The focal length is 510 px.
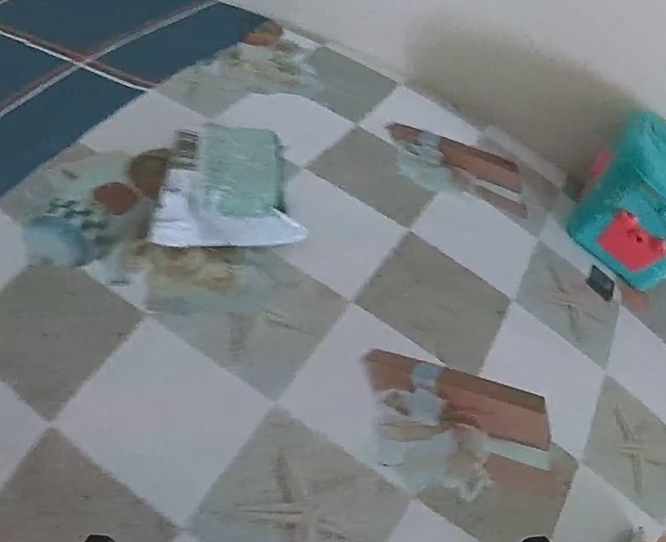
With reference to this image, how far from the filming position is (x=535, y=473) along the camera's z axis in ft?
0.657

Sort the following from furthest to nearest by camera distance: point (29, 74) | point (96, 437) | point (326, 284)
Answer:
point (29, 74), point (326, 284), point (96, 437)

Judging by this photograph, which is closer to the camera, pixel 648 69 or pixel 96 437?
pixel 96 437

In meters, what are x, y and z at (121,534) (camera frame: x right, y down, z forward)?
(-0.075, 0.089, 0.149)

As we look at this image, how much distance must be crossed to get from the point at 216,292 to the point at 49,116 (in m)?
0.173

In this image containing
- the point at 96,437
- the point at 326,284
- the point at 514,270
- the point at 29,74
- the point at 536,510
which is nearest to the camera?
the point at 96,437

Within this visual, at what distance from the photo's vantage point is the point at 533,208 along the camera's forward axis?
1.026 ft

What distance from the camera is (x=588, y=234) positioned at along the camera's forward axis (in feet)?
0.965

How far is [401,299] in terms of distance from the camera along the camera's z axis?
0.239 metres

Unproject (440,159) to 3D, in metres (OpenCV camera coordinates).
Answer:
(0.068, -0.073, 0.316)

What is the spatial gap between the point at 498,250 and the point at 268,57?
0.208 metres

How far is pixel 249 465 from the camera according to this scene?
0.176 m

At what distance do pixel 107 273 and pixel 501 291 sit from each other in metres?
0.195

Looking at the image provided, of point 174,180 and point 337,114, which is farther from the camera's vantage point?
point 337,114

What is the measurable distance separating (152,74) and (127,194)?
0.119m

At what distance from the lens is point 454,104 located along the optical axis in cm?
35.8

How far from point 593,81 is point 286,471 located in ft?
1.030

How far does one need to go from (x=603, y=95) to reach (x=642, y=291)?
0.448 feet

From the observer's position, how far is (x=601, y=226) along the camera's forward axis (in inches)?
11.14

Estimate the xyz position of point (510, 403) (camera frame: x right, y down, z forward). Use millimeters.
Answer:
(83, 58, 219)

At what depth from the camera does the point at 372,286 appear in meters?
0.240

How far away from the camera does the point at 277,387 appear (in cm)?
19.8

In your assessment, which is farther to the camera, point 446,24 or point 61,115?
point 446,24
